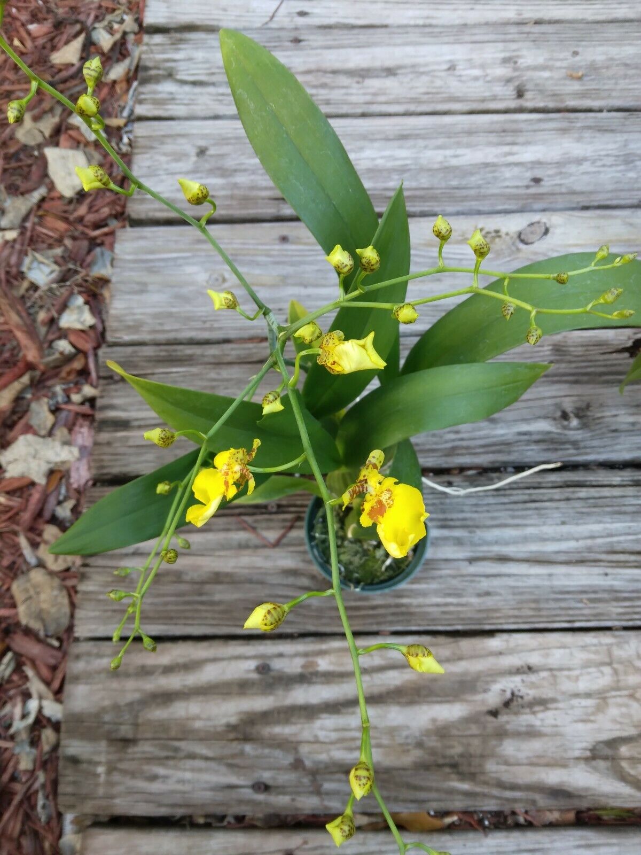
Question: gripper aperture needed for the teal plastic pot near (347, 585)?
a: 5 cm
b: 11 cm
Answer: b

Question: Estimate the distance that separates the green leaf near (237, 423) and the green flower stem near (331, 538).
a: 56 cm
b: 12 cm
c: 26 cm
Answer: b

